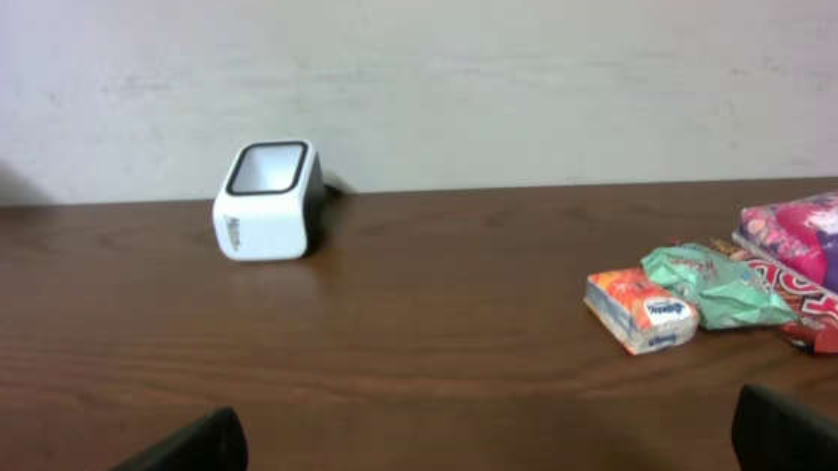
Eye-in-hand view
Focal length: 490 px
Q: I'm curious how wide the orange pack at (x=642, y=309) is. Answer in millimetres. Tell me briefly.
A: I'd put it at 50mm.
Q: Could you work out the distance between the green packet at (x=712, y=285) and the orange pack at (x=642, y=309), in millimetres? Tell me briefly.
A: It comes to 57mm.
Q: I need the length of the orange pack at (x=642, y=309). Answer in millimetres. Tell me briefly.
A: close to 81mm
